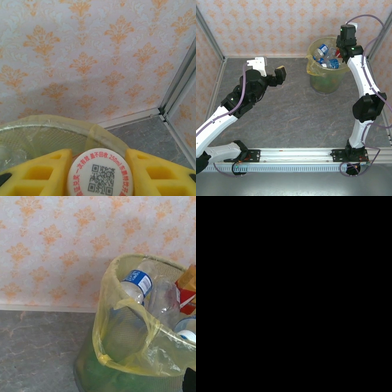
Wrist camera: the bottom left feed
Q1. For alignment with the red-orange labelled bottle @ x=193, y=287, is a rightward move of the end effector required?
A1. yes

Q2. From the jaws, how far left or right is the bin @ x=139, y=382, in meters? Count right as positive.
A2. 0.120

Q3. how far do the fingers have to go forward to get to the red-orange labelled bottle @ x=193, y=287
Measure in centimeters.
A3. 32.5

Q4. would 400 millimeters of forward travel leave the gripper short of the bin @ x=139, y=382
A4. no

